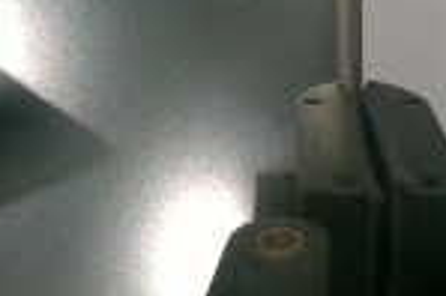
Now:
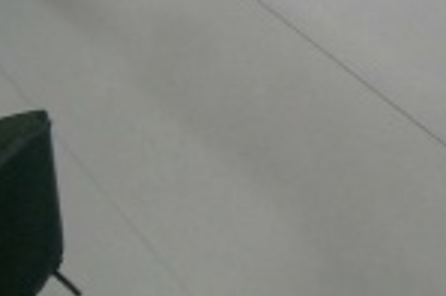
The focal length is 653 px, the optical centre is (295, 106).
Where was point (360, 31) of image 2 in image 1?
hidden
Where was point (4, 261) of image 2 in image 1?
on the gripper
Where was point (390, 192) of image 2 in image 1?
out of view
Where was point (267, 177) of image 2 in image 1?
out of view
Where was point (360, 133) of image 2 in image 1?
out of view
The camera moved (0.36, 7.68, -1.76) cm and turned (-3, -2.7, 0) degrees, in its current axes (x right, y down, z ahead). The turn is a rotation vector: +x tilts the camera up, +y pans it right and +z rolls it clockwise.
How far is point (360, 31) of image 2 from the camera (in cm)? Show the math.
Same point in image 1: hidden, so can't triangulate
Depth by eye ≈ 24.3 cm
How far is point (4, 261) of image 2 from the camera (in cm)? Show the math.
Same point in image 1: it moves with the camera, so can't triangulate
Depth by eye ≈ 7.7 cm
